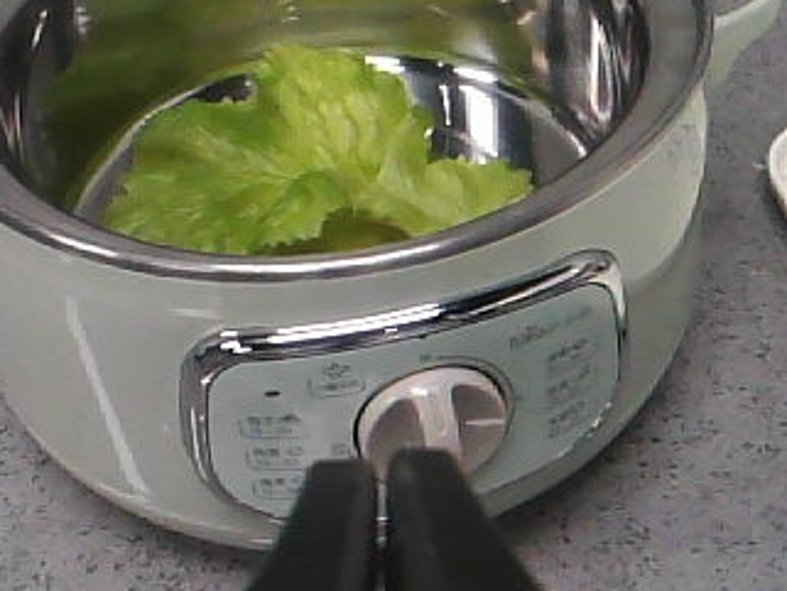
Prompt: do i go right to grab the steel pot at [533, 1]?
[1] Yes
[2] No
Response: [1] Yes

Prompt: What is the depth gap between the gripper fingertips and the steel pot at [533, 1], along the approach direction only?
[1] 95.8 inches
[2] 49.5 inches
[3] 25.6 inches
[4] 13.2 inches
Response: [4] 13.2 inches

